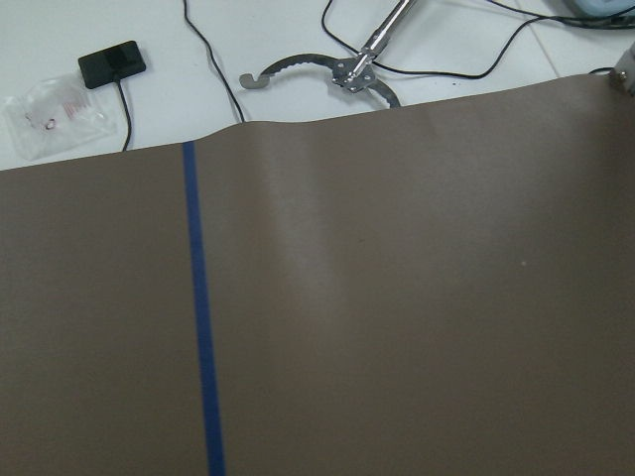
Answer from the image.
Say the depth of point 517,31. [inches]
22
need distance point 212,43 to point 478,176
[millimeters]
392
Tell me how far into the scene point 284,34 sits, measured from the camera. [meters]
0.58
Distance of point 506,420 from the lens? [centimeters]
28
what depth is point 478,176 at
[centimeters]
36
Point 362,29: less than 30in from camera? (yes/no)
Yes.
